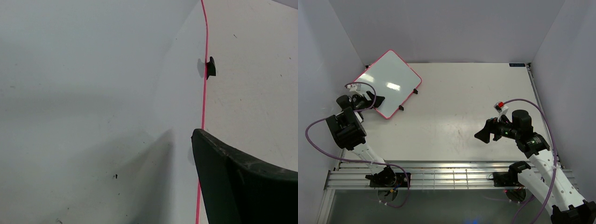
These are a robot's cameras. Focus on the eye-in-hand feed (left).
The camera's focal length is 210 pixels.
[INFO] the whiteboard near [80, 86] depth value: 23.4 cm.
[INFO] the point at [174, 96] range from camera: 29.9 cm.
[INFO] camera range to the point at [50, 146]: 11.0 cm.
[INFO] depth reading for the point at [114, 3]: 31.2 cm.
